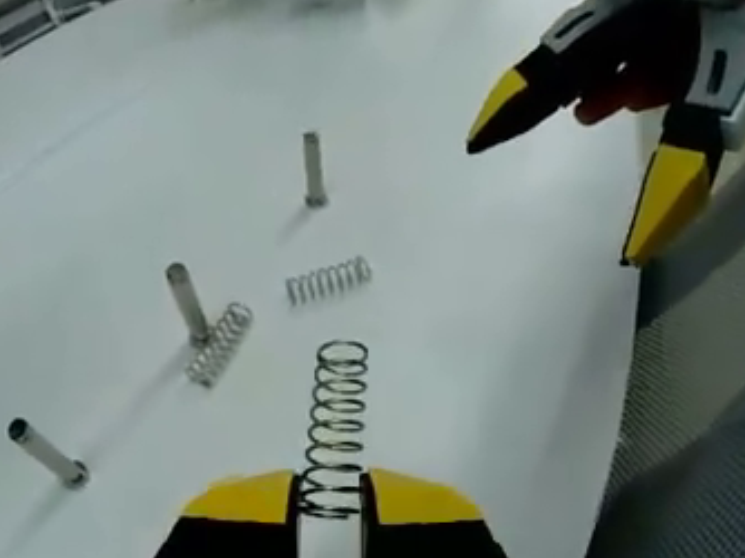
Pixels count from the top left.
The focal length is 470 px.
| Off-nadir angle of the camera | 42° |
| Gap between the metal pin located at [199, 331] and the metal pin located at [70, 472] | 10 centimetres |
